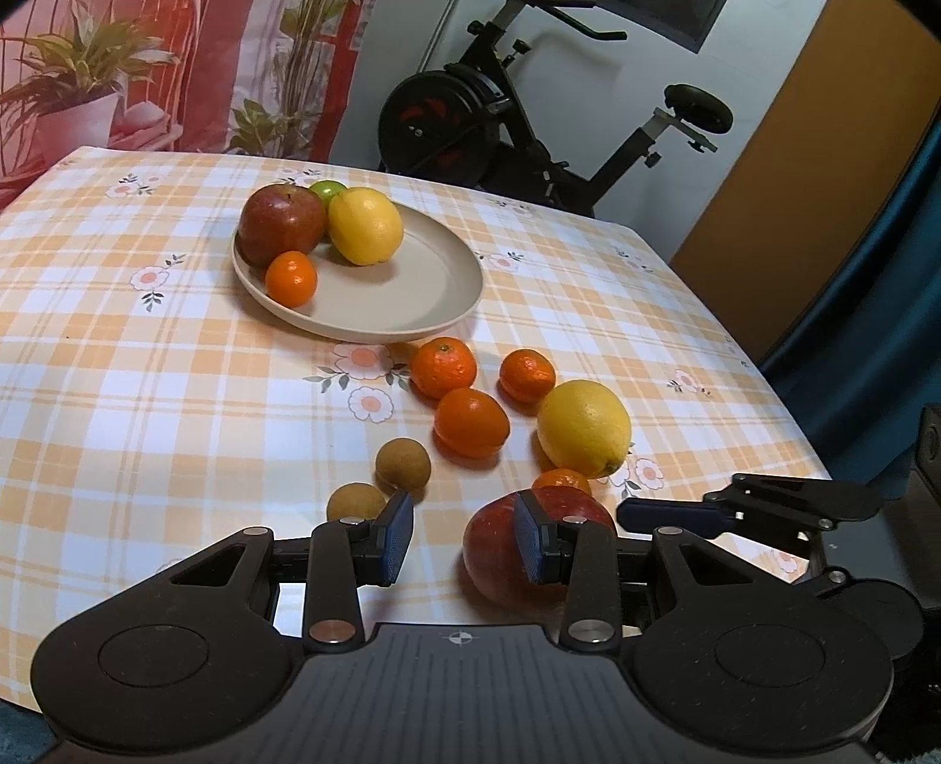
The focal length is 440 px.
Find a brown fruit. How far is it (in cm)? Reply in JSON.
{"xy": [282, 218], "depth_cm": 26.1}
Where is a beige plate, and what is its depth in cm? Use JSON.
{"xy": [406, 298], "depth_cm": 32.4}
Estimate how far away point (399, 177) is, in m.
0.49
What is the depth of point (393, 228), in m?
0.31
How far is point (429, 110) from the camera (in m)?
1.23
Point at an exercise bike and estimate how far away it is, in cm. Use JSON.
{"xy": [442, 120], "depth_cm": 122.3}
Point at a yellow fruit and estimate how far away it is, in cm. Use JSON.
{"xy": [583, 422], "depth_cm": 23.7}
